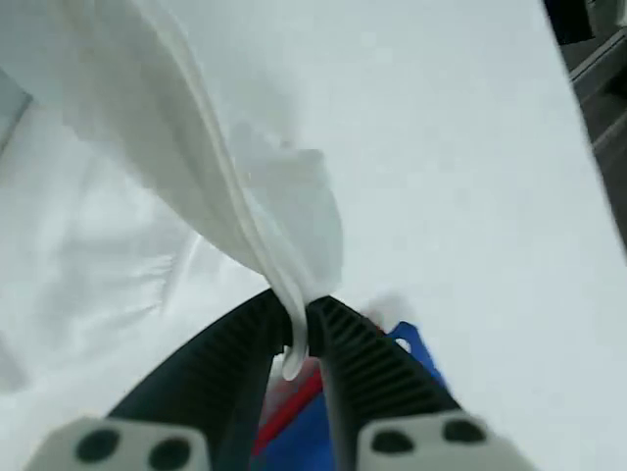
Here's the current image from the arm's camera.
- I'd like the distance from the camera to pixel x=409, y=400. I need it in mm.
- Approximately 88 millimetres
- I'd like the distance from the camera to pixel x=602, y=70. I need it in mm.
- Approximately 1448 millimetres
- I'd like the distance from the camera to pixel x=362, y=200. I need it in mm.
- Approximately 267 millimetres
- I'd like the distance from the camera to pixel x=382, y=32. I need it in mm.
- Approximately 255 millimetres
